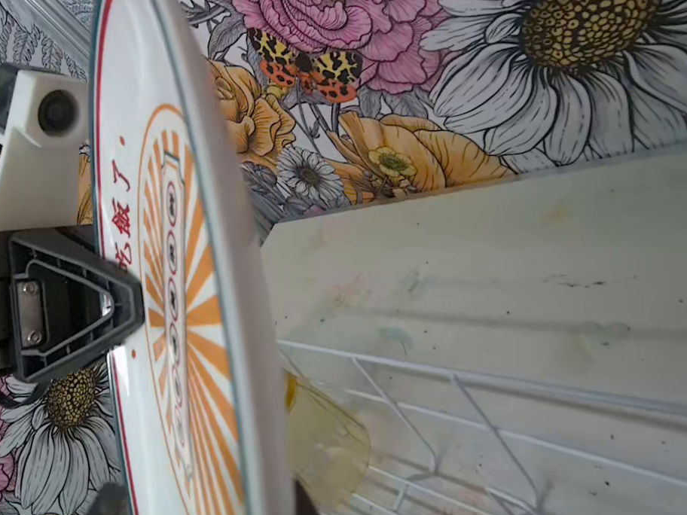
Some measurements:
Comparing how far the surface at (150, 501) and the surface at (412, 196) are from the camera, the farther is the surface at (412, 196).
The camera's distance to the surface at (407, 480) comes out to 45.9 centimeters.
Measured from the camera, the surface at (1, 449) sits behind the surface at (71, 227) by 47.3 centimeters.
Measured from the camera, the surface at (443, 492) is 43.9 centimeters away.
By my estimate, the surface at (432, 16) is 51.3 centimeters from the camera.
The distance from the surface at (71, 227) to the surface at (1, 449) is 68.3 centimeters.
